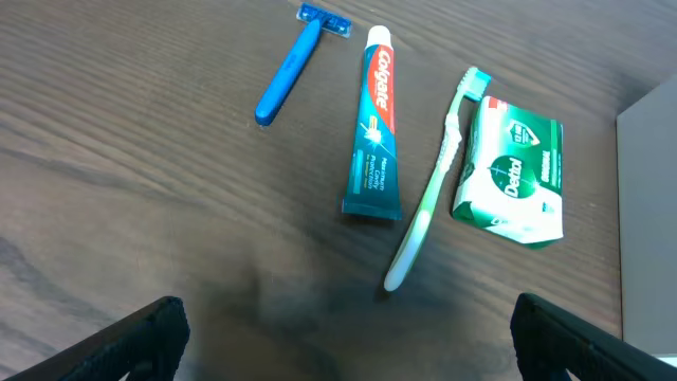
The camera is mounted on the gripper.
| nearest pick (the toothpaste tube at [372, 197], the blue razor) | The toothpaste tube. |
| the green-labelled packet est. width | 0.054 m. |
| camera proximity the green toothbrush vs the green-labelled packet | The green-labelled packet. |
